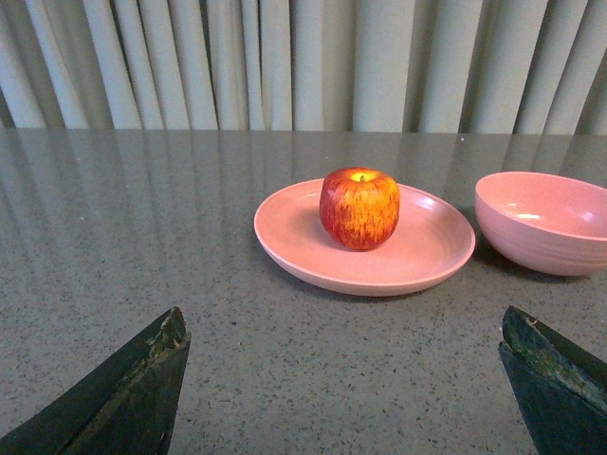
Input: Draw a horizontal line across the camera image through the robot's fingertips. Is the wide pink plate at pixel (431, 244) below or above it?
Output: above
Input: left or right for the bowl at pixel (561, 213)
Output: right
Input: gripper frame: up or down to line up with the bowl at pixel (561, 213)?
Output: down
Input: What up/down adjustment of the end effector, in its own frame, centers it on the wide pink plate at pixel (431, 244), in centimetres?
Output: down: 11.4
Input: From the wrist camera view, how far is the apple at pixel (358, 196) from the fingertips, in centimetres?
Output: 21.5
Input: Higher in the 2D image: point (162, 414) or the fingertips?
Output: the fingertips
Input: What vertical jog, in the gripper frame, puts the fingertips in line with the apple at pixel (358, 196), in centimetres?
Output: down: 5.9
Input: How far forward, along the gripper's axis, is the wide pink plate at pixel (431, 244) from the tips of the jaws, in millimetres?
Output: 219
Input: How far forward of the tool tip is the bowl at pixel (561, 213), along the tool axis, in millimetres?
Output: 249
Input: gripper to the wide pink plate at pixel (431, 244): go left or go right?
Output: right
